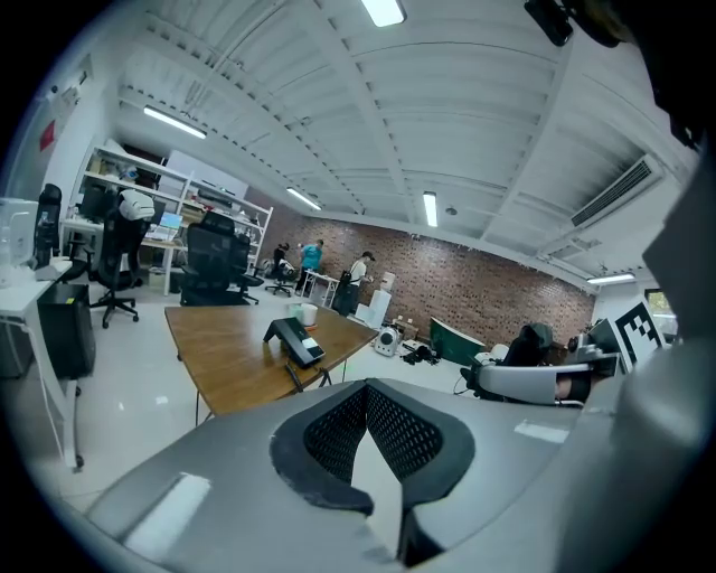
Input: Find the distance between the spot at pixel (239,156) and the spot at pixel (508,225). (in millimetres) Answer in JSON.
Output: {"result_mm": 5196}
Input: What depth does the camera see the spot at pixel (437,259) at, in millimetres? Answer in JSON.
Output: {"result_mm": 3327}
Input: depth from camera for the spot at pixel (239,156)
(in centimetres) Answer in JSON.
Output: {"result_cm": 245.2}
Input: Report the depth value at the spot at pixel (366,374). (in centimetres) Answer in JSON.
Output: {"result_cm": 170.9}
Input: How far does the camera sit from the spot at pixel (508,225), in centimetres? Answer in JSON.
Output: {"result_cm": 223.8}
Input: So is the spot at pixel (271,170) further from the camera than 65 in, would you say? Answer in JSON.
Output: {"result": true}
